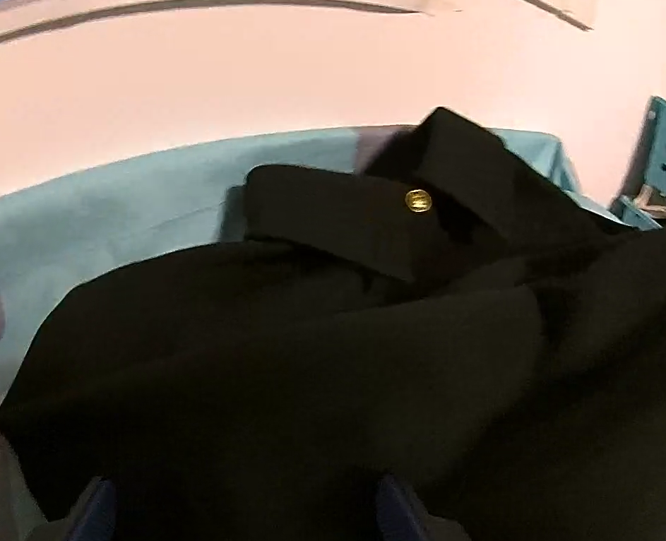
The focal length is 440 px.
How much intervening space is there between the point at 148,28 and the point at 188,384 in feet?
0.650

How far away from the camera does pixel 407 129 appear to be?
34.4 cm

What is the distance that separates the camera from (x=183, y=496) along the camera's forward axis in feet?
0.349

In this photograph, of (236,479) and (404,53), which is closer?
(236,479)

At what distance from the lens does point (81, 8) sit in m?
0.172

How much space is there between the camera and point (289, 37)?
0.254 m

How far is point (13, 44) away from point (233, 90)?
13.5cm

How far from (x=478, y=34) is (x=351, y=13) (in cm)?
13.6

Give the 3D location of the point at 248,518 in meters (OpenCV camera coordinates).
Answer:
(-0.021, 0.067, 0.103)

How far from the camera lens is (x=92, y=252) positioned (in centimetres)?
22.6

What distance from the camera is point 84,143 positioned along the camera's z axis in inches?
8.52

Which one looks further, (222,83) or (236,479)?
(222,83)

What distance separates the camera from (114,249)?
0.232m

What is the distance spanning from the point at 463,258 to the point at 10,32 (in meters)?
0.271

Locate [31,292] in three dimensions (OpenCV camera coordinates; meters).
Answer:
(-0.168, 0.005, 0.205)

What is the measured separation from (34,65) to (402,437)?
0.799ft

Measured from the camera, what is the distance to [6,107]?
17.6 cm

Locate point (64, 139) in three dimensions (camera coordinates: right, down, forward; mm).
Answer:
(-145, -83, 208)

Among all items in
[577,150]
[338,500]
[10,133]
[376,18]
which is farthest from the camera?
[577,150]

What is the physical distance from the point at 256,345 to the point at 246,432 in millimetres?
28

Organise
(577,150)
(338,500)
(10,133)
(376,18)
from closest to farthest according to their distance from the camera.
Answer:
(338,500) → (10,133) → (376,18) → (577,150)

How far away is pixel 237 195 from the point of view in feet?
0.890

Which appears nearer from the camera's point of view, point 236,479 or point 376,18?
point 236,479
